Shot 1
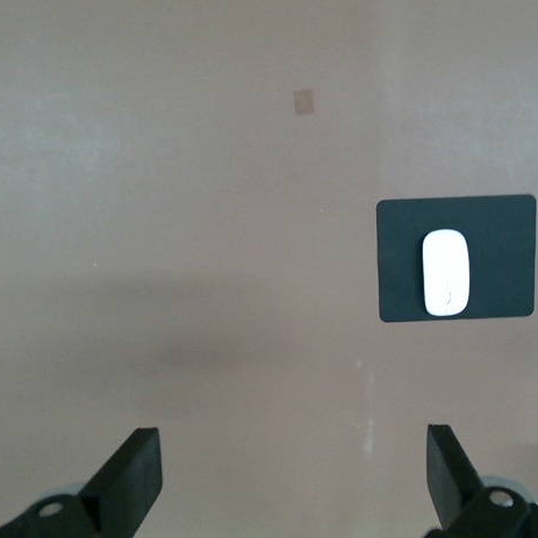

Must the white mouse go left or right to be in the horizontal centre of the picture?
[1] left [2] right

1

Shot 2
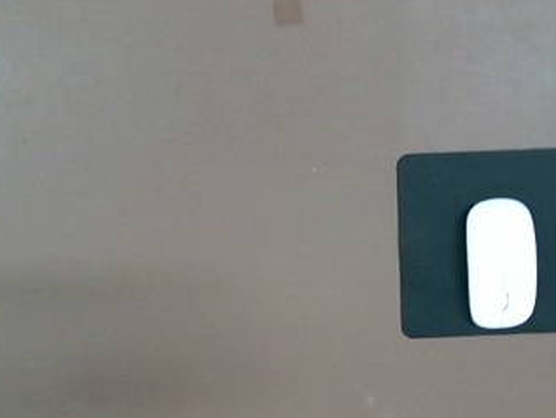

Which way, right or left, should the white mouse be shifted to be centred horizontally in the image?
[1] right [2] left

2

